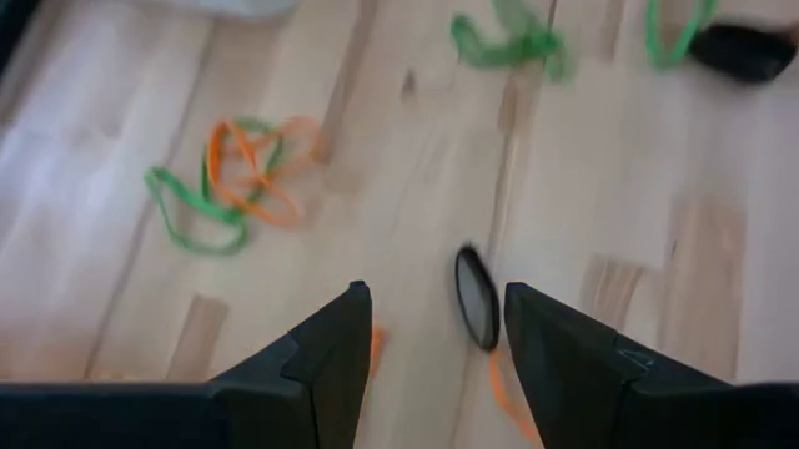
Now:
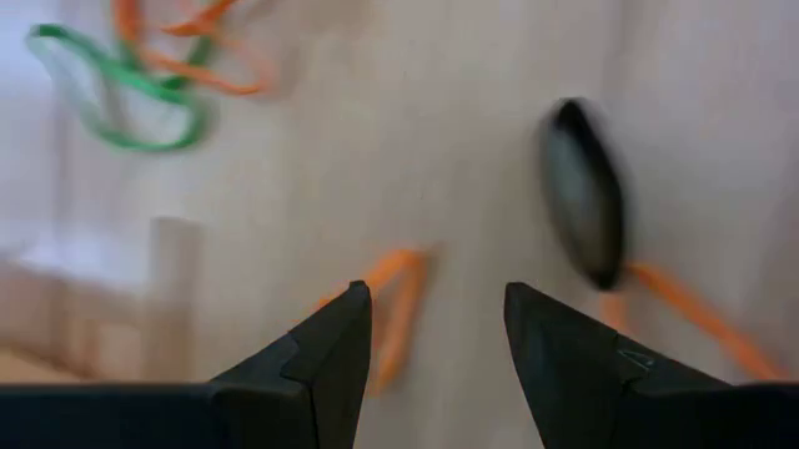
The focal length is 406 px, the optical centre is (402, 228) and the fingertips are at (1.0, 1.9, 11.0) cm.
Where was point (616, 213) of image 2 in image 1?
[495, 312]
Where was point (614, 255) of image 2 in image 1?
[494, 334]
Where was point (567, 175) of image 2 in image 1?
[467, 286]
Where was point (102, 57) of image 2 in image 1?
[187, 192]
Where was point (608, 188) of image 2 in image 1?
[490, 297]
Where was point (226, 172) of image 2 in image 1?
[256, 271]
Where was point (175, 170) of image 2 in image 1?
[219, 266]
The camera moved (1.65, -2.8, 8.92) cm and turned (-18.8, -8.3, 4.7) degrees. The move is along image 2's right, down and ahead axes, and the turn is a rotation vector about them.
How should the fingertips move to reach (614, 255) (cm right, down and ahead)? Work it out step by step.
Match in image 1: (494, 334)
Lens distortion: small
Without the rotation = (494, 334) rotated by (18.8, 8.3, -4.7) degrees = (558, 190)
Parallax in y = 190 - 255 = -65 px
Pixels from centre = 190 - 228 = -38 px
Depth = (focal length · move down - pixels from centre · move ahead) / parallax = (406 · (-2.8) - (-38) · 8.92) / (-65) = (-1136.8 - (-338.96)) / (-65) = -797.84 / (-65) = 12.3 cm
Right of the camera = (x - centre x) · depth / focal length = (614 - 402) · 12.3 / 406 = 6.4 cm
Down from the camera = (y - centre y) · depth / focal length = (255 - 228) · 12.3 / 406 = 0.8 cm
From the fingertips = (right, down, depth) - fingertips = (6.4, 0.8, 12.3) - (1.0, 1.9, 11.0) = (5.4, -1.1, 1.3) cm
Would closing now pinch that exact spot? no
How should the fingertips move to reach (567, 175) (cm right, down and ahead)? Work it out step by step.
Match in image 1: (467, 286)
Lens distortion: small
Without the rotation = (467, 286) rotated by (18.8, 8.3, -4.7) degrees = (530, 143)
Parallax in x = 530 - 567 = -37 px
Pixels from centre = 530 - 402 = 128 px
Depth = (focal length · move right - pixels from centre · move ahead) / parallax = (406 · 1.65 - 128 · 8.92) / (-37) = (669.9 - 1141.76) / (-37) = -471.86 / (-37) = 12.8 cm
Right of the camera = (x - centre x) · depth / focal length = (567 - 402) · 12.8 / 406 = 5.2 cm
Down from the camera = (y - centre y) · depth / focal length = (175 - 228) · 12.8 / 406 = -1.7 cm
From the fingertips = (right, down, depth) - fingertips = (5.2, -1.7, 12.8) - (1.0, 1.9, 11.0) = (4.2, -3.6, 1.8) cm
Would closing now pinch that exact spot? no
